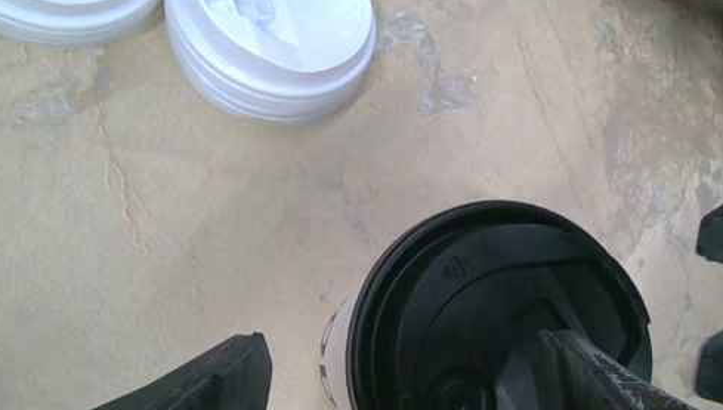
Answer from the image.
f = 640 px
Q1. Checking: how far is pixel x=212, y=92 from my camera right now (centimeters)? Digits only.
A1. 27.9

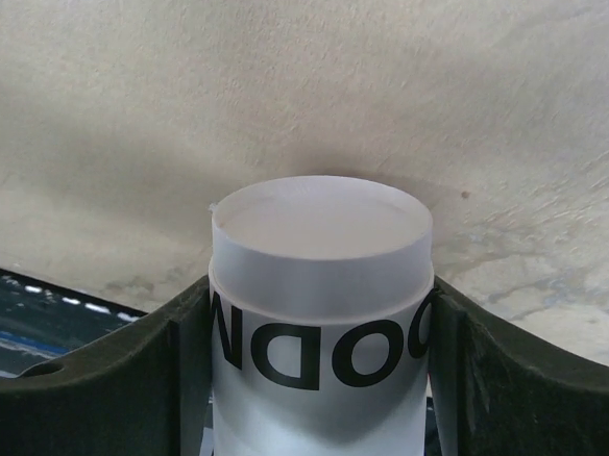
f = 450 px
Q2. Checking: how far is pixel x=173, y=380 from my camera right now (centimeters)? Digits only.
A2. 9.7

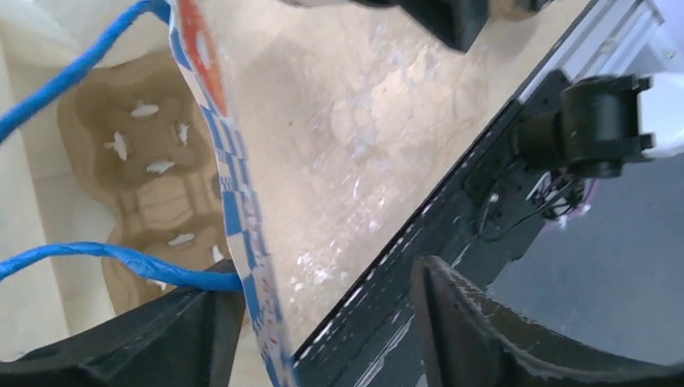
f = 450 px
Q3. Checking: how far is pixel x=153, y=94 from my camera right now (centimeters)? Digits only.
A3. 36.6

